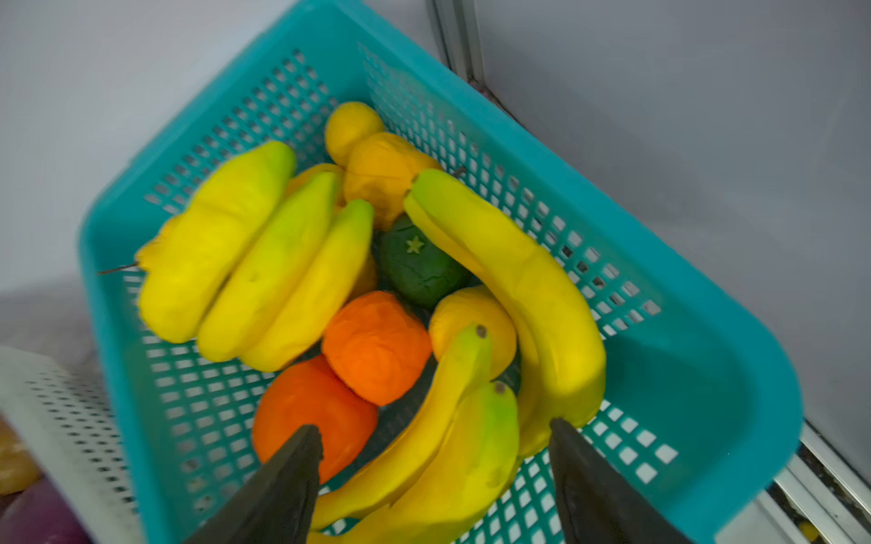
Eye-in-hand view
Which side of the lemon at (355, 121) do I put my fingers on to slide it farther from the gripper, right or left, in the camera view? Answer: Right
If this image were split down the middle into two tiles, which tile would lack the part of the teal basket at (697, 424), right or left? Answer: Left
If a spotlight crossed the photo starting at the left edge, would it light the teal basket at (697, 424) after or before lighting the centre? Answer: After
